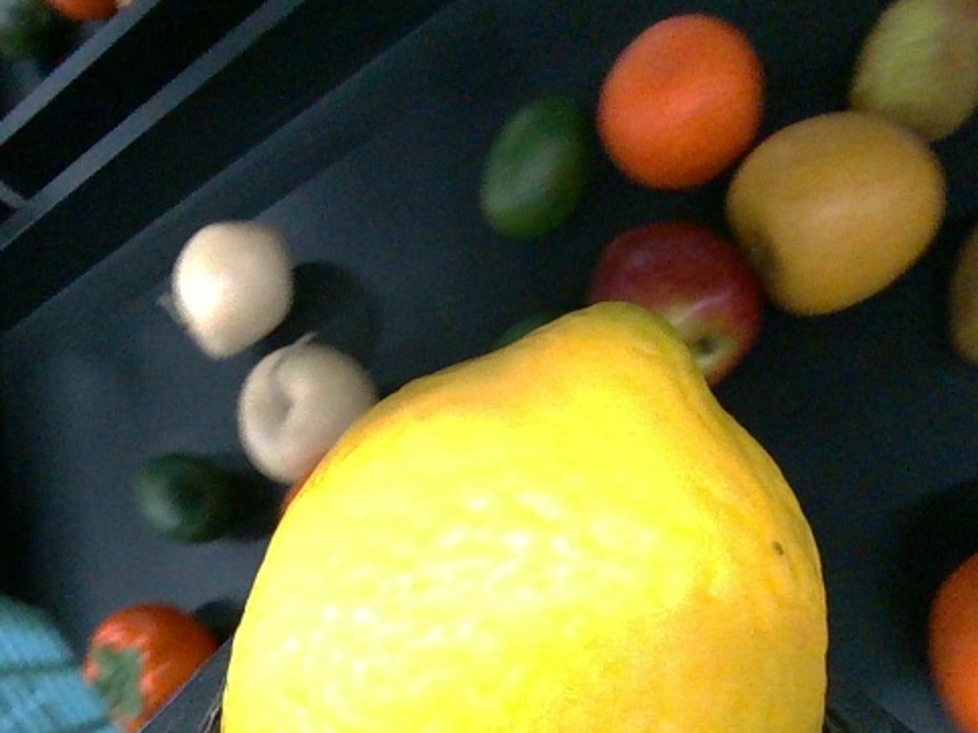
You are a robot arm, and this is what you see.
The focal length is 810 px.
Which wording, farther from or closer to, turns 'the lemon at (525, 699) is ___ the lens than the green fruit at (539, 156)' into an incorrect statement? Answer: Farther from.
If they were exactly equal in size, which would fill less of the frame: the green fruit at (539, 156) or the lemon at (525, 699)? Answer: The green fruit.
